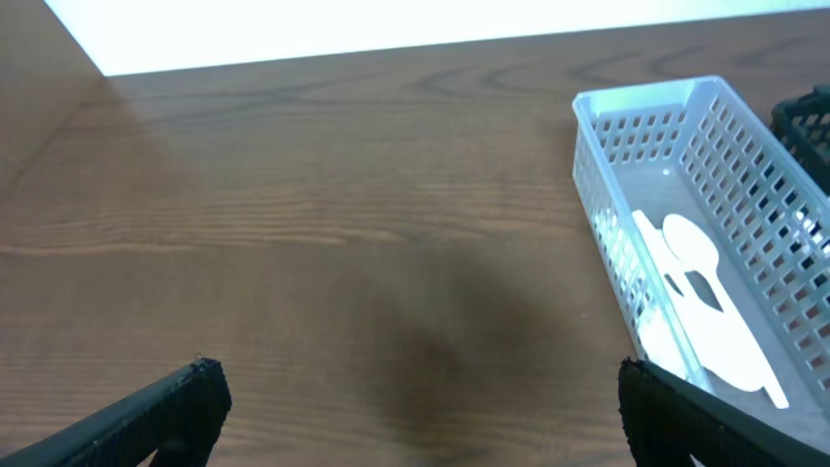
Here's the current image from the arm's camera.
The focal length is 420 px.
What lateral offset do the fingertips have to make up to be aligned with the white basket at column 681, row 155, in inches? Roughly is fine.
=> Roughly 10 inches right for the white basket at column 681, row 155.
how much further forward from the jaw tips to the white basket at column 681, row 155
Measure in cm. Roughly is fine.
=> 33 centimeters forward.
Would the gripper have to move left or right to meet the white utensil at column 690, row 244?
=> Right, I think.
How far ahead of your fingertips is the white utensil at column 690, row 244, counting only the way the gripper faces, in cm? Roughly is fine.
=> Roughly 25 centimeters.
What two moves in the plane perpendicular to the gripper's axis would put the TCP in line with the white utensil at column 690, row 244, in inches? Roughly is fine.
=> The sideways and vertical offset from the gripper's axis to the white utensil at column 690, row 244 is 9 inches right and 4 inches down.
